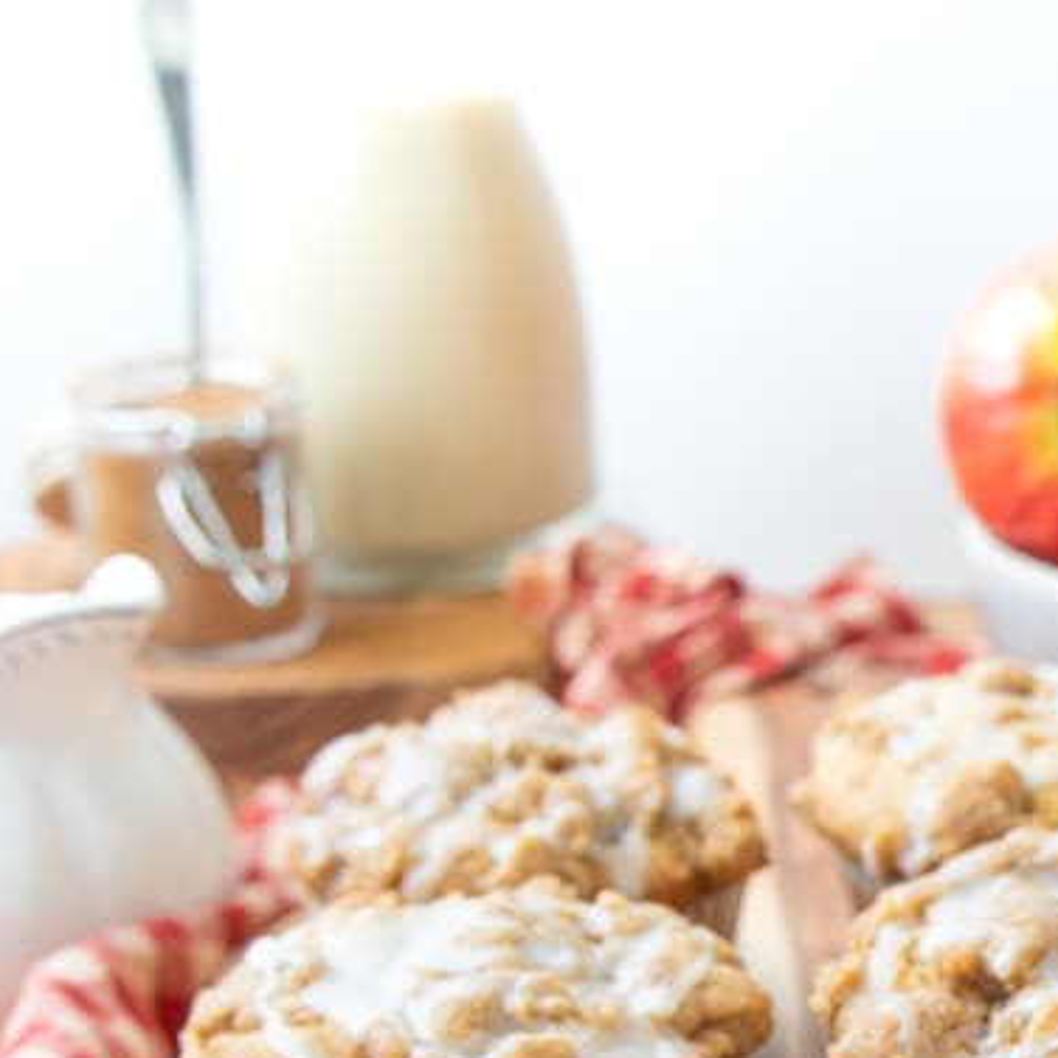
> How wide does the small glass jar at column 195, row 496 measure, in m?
Maybe 0.049 meters.
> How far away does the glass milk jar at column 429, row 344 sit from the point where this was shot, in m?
That's 0.941 meters.
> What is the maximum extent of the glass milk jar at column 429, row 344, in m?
0.101 meters end to end.
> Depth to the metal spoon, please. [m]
Roughly 0.910 meters from the viewpoint.
